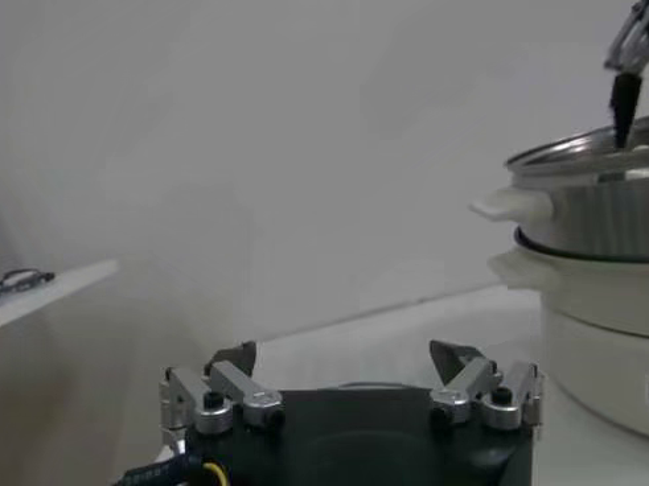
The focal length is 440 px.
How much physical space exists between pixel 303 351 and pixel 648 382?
0.456 meters

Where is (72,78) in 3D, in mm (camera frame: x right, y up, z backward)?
(-416, 271, -710)

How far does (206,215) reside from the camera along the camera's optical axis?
0.740 metres

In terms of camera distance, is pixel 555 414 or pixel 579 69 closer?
pixel 555 414

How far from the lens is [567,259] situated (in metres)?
0.324

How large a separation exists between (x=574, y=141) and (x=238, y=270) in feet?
1.733

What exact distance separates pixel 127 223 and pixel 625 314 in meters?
0.717

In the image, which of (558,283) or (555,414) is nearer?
(558,283)

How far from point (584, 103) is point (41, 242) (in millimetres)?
932

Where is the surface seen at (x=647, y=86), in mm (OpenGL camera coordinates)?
(478, 232, -652)

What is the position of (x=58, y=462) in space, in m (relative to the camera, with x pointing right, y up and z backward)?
(-0.536, -0.443, -0.855)

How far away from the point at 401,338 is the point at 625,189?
391 mm

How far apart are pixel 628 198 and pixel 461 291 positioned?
0.473m

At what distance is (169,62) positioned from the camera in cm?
69.6

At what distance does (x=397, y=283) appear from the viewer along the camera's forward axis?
742 mm

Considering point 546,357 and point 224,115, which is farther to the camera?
point 224,115

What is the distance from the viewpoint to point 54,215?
0.758 m

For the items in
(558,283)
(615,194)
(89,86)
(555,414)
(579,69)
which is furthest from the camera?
(89,86)

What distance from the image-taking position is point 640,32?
0.363 meters

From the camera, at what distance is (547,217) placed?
1.099ft

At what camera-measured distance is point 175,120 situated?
71.2cm

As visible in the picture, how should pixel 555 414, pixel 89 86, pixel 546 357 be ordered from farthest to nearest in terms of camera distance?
1. pixel 89 86
2. pixel 546 357
3. pixel 555 414

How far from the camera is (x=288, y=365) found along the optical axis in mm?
635
